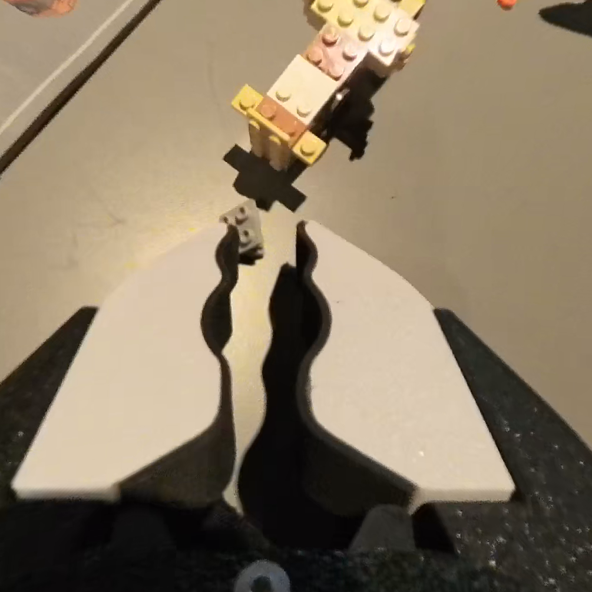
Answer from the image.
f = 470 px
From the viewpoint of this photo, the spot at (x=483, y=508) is 0.064 m away.
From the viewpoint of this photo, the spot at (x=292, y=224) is 0.166 m away.
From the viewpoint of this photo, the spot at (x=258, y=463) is 0.144 m away.
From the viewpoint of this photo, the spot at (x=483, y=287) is 0.177 m away.
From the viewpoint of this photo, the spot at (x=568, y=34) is 0.221 m away.
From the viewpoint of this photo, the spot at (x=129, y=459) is 0.066 m away.
